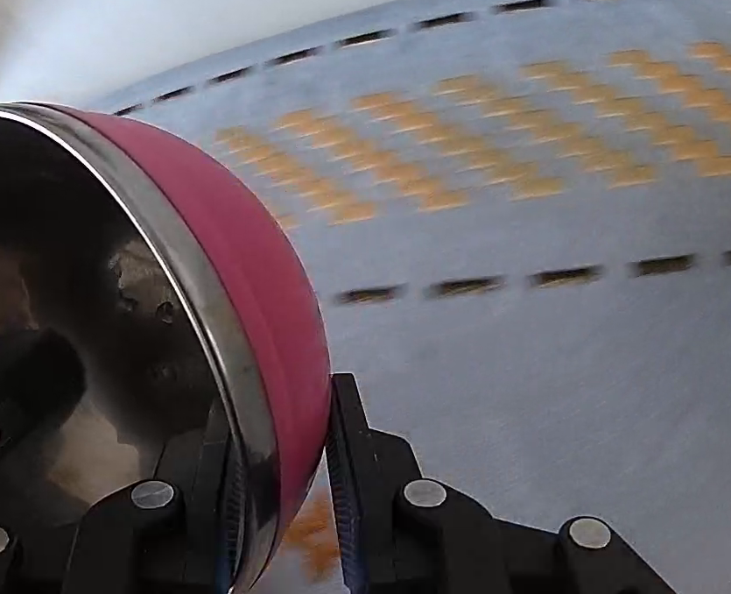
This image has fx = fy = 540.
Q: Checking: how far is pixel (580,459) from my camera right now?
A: 186 mm
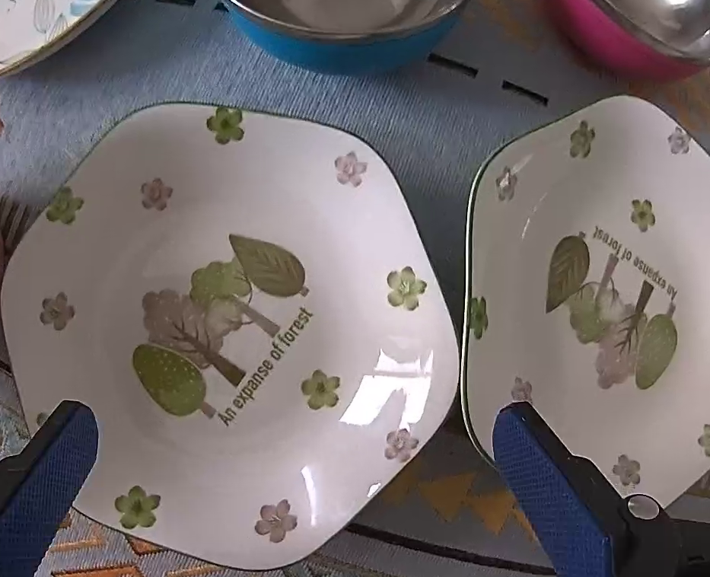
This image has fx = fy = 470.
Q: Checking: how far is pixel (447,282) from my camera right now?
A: 209 mm
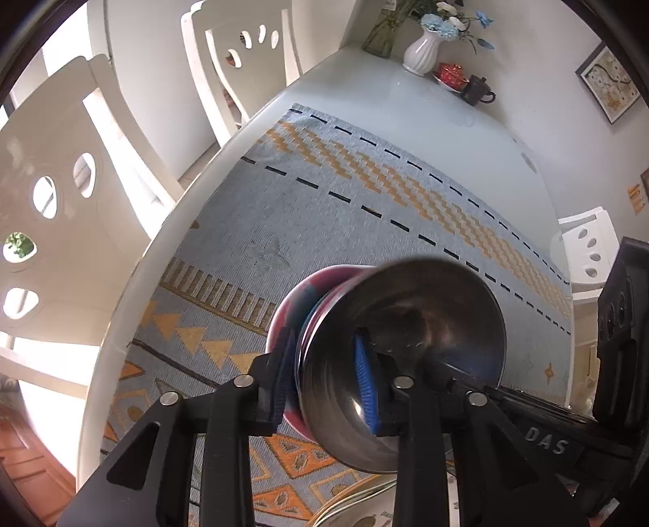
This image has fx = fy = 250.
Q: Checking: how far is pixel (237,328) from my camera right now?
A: 200 mm
